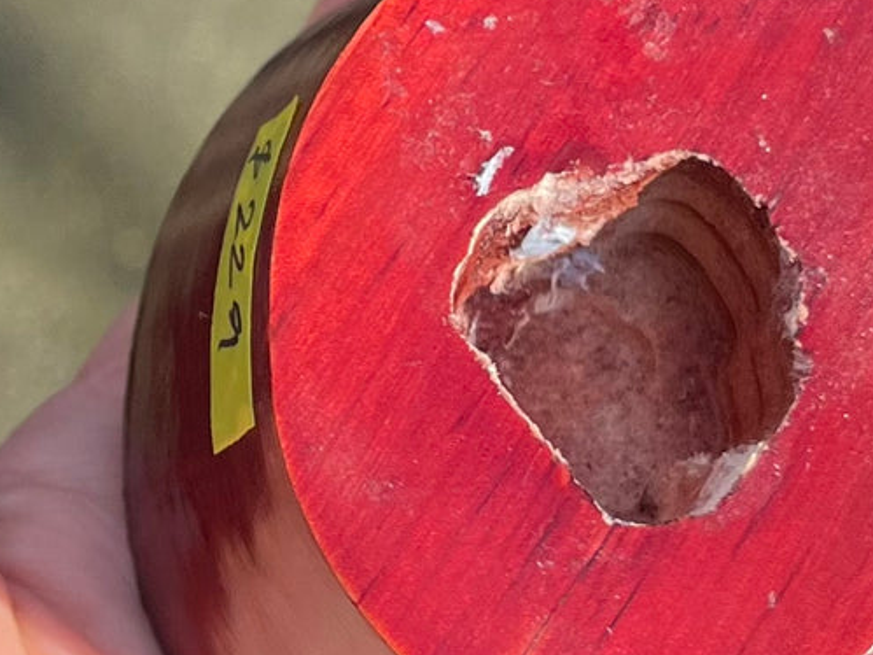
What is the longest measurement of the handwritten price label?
Approximately 1.1 inches
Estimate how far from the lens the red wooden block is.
Approximately 8.7 inches
